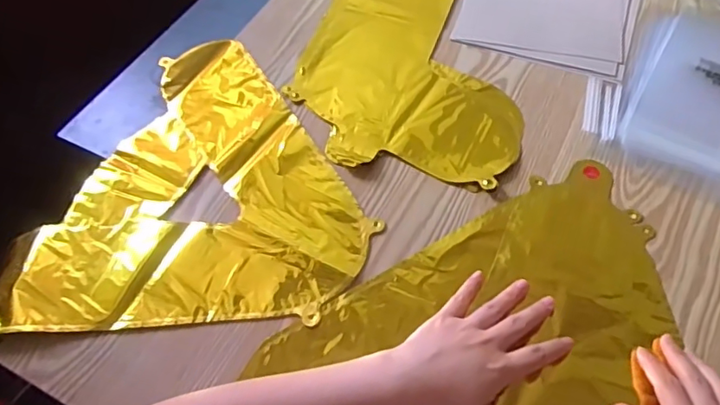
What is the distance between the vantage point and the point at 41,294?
1.716 ft

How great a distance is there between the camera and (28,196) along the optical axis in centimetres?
90.3

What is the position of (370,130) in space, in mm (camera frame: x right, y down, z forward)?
(12, -77, 594)

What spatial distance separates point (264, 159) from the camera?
0.581m

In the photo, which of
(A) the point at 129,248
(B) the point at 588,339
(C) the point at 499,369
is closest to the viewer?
(C) the point at 499,369

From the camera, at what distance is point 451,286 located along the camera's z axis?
501 millimetres

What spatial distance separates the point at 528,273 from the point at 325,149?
23.9 cm

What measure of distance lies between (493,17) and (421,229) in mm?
317

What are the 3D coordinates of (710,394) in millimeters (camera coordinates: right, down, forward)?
(260, 142, 408)

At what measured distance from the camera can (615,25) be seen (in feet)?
2.184

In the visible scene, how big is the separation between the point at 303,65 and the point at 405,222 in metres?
0.241

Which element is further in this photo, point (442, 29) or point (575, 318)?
point (442, 29)

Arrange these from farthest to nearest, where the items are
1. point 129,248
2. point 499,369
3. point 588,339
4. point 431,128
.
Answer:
1. point 431,128
2. point 129,248
3. point 588,339
4. point 499,369

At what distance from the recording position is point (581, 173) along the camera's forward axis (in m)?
0.553

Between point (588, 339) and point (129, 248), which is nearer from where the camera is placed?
point (588, 339)

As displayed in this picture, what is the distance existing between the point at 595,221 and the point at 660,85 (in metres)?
0.205

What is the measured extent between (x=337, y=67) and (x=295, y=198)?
18.6 centimetres

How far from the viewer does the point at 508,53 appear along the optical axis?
2.157ft

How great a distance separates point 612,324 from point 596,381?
0.166ft

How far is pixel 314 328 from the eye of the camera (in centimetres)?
48.4

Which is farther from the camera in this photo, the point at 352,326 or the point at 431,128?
the point at 431,128

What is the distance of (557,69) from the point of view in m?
0.636

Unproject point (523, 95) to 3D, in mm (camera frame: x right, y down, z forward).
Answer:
(182, -119, 616)
